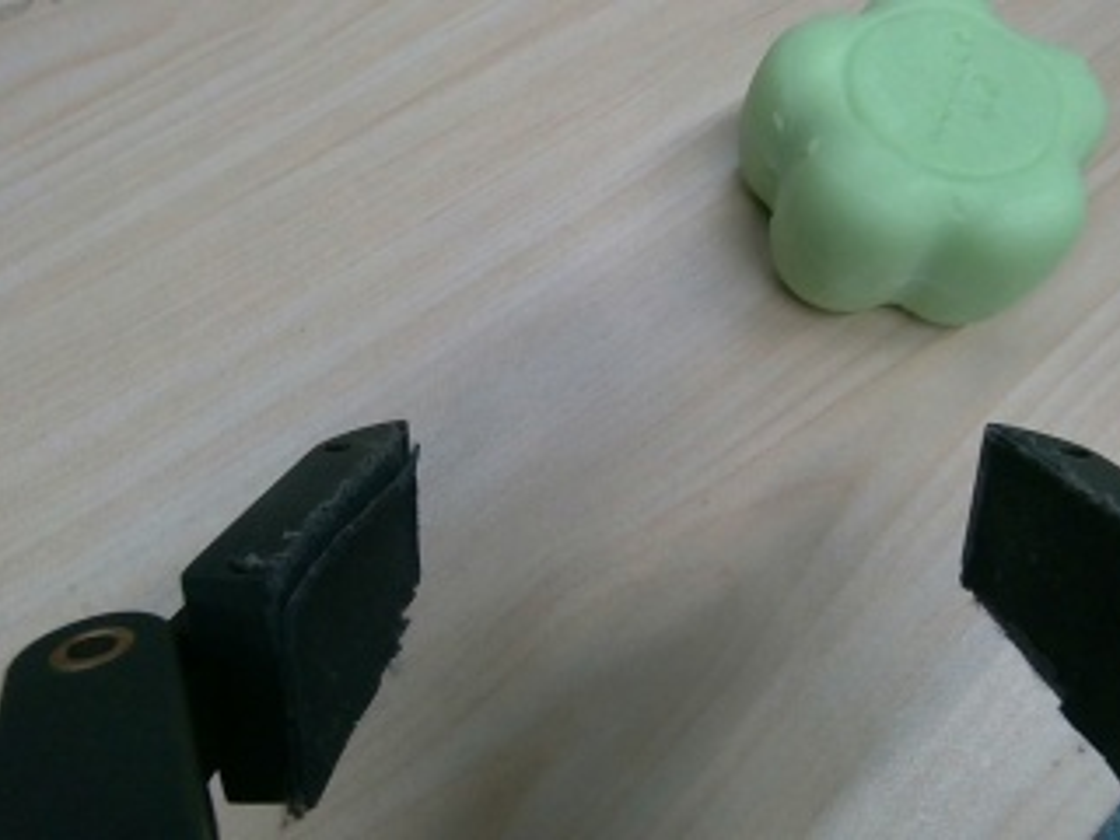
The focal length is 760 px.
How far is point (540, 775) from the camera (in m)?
0.12
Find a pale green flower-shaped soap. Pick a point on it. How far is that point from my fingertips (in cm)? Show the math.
Where the fingertips would meet: pixel (695, 463), depth ≈ 11.2 cm
Pale green flower-shaped soap: pixel (922, 120), depth ≈ 12.7 cm
Forward = object depth - fingertip depth = 12.7 - 11.2 = 1.5 cm
Right of the fingertips ≈ 4.0 cm
Down from the fingertips ≈ -5.7 cm
Distance = √(forward² + right² + down²) = √(1.5² + 4.0² + (-5.7)²) = 7.1 cm
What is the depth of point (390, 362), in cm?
14.4
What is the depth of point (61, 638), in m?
0.06
